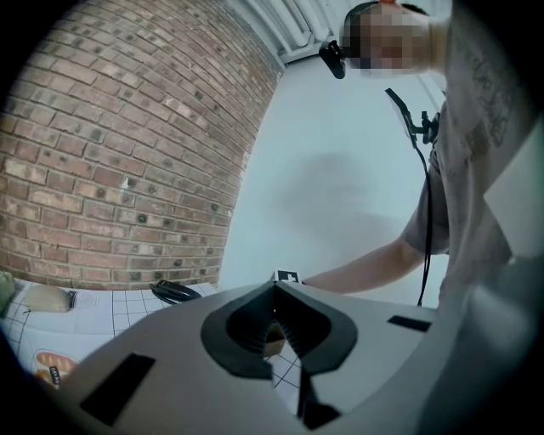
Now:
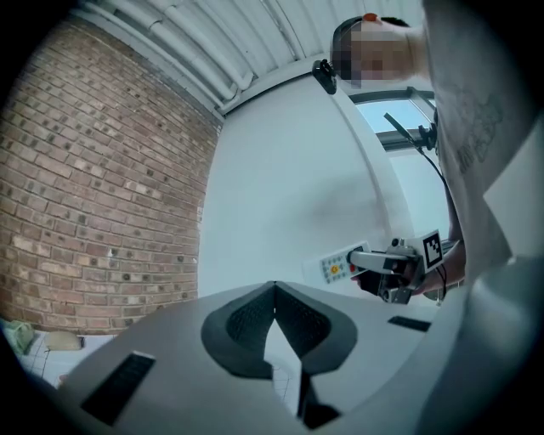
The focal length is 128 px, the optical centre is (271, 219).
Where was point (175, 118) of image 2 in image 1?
[236, 48]
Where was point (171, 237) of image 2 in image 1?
[209, 178]
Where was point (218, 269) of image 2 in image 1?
[261, 229]
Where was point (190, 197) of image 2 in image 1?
[239, 137]
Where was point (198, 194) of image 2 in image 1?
[248, 137]
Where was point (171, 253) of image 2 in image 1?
[205, 198]
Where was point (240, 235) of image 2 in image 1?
[302, 194]
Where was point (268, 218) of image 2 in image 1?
[345, 182]
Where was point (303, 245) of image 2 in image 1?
[385, 225]
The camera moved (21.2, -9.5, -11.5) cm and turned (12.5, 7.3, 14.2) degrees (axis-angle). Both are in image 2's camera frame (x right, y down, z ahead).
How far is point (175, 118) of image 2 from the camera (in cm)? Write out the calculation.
Match in image 1: (236, 48)
Lens distortion: too large to triangulate
Depth by eye ≈ 69.4 cm
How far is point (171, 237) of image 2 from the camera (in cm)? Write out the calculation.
Match in image 1: (209, 178)
Lens distortion: too large to triangulate
Depth by eye ≈ 66.1 cm
